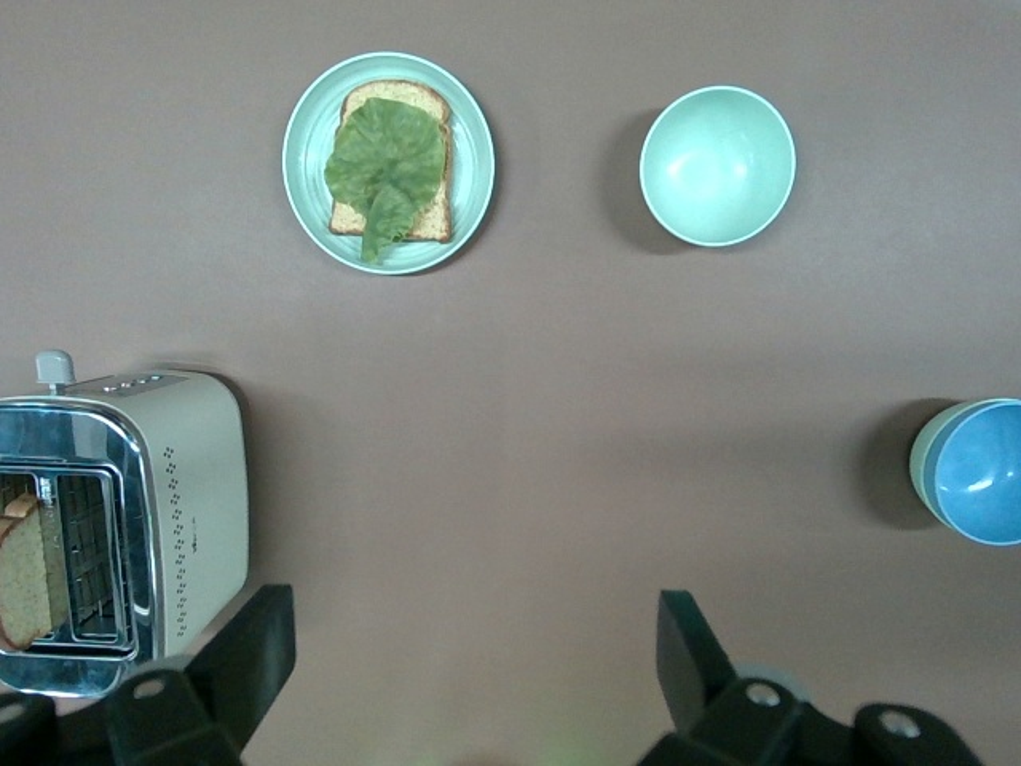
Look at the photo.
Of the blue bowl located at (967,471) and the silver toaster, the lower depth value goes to the silver toaster.
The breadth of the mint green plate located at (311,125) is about 201mm.
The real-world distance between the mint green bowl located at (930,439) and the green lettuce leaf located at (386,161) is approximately 572mm.
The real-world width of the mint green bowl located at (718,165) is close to 134mm.
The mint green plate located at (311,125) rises 20mm from the table.
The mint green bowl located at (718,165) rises 47mm from the table.
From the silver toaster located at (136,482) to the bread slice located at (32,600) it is 122mm.
